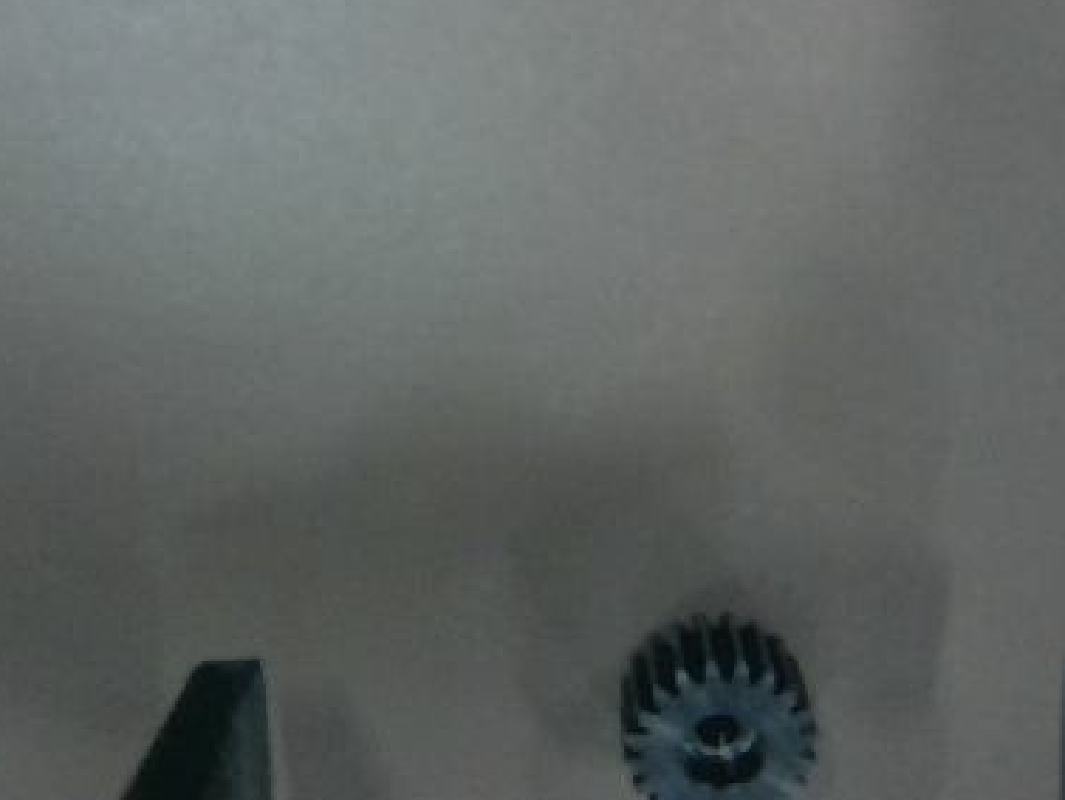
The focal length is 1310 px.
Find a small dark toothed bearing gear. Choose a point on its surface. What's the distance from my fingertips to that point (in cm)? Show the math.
Where the fingertips would meet: at (657, 684), depth ≈ 16.0 cm
Small dark toothed bearing gear: at (721, 733), depth ≈ 15.0 cm
Forward = object depth - fingertip depth = 15.0 - 16.0 = -1.0 cm
Right of the fingertips ≈ 0.7 cm
Down from the fingertips ≈ 0.2 cm
Straight-line distance = √(forward² + right² + down²) = √((-1.0)² + 0.7² + 0.2²) = 1.2 cm
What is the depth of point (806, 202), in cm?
14.5
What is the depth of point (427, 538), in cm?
15.3
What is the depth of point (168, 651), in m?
0.156
